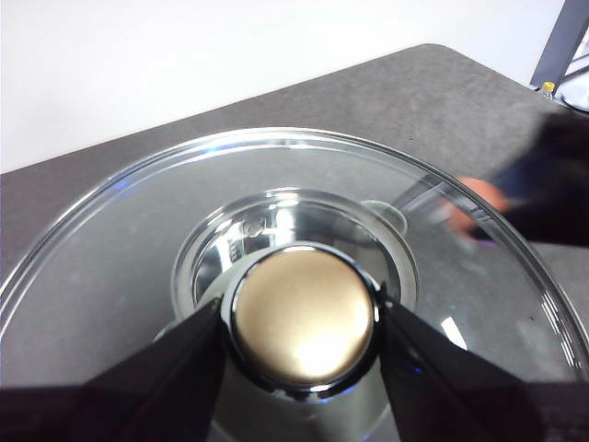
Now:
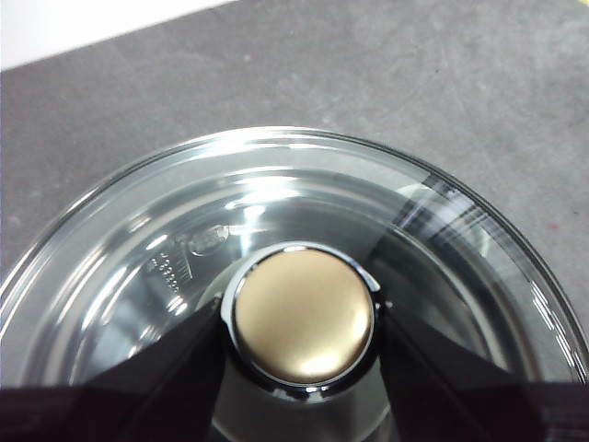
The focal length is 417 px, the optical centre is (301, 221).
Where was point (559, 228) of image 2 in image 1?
hidden
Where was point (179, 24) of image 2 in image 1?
[232, 109]
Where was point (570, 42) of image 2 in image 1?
[515, 118]
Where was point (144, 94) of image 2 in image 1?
hidden
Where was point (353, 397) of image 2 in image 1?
moved
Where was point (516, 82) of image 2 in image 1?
[469, 146]
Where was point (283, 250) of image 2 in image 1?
moved
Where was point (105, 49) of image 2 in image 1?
[182, 125]
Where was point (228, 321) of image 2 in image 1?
moved
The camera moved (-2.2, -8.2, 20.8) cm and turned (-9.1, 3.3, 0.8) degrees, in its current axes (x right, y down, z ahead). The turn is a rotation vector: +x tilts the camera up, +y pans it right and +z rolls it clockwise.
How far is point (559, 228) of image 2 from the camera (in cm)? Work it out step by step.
In image 1: hidden, so can't triangulate
Depth ≈ 43.0 cm
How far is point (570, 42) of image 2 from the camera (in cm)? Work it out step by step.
In image 1: (515, 118)
Lens distortion: small
With the camera's turn undone = (515, 118) rotated by (9.1, -3.3, -0.8) degrees = (494, 45)
Shift in x = 494 − 570 = -76 px
Pixels from centre = 494 − 301 = 193 px
Depth = (focal length × move right − pixels from centre × move ahead) / shift = (417 × (-2.2) − 193 × 20.8) / (-76) = (-917.4 − 4014.4) / (-76) = -4931.8 / (-76) = 64.9 cm
